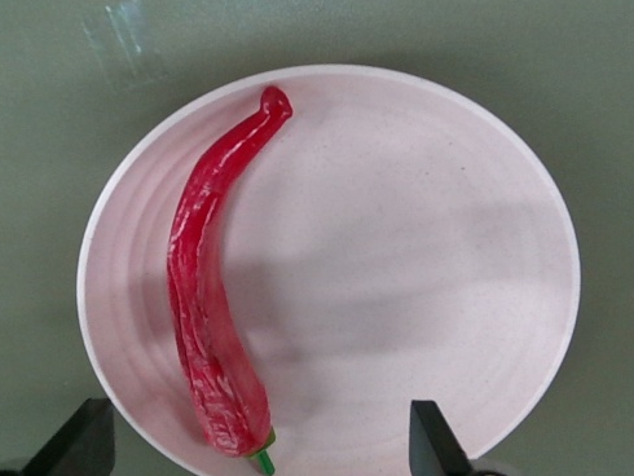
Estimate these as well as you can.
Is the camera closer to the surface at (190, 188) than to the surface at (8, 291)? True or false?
True.
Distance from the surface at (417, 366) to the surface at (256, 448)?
0.080 metres.
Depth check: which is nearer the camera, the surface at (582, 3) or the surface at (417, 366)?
The surface at (582, 3).
